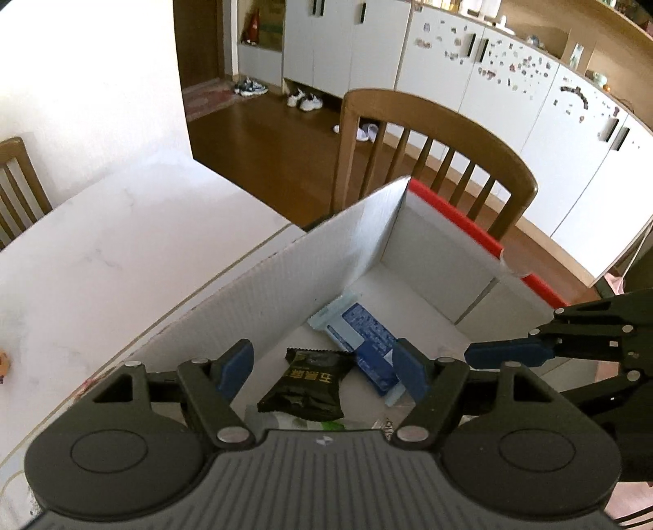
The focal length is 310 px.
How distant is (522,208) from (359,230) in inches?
17.59

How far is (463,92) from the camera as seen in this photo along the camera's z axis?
4.180 feet

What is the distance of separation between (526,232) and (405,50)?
125.3 centimetres

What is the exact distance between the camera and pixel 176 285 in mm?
263

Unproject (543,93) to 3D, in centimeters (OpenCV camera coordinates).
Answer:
(103.4, -85.0, 96.7)

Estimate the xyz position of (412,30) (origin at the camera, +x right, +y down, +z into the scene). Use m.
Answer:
(0.471, -1.310, 1.203)

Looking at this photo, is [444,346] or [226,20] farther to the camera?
[226,20]

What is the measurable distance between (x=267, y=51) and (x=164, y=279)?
2.458m

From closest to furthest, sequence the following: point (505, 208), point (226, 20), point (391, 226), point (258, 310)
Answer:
point (258, 310) < point (391, 226) < point (505, 208) < point (226, 20)

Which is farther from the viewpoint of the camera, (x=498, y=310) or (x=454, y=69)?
(x=454, y=69)

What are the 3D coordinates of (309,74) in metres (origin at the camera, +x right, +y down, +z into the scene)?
(-0.120, -1.433, 1.855)

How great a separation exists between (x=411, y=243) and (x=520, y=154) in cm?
151.7

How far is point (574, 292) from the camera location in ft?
4.256

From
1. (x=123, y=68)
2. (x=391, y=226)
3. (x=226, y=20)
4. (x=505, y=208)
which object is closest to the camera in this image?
(x=391, y=226)

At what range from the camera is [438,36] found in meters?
1.139

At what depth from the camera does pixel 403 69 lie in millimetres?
1410

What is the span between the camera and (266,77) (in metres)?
2.132

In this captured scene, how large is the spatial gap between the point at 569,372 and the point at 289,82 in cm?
251.7

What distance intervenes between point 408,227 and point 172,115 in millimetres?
1127

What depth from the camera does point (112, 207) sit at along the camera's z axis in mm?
311

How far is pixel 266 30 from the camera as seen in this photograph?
179.6cm

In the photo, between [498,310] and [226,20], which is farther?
[226,20]

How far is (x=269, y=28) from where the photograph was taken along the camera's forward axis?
1.761 m
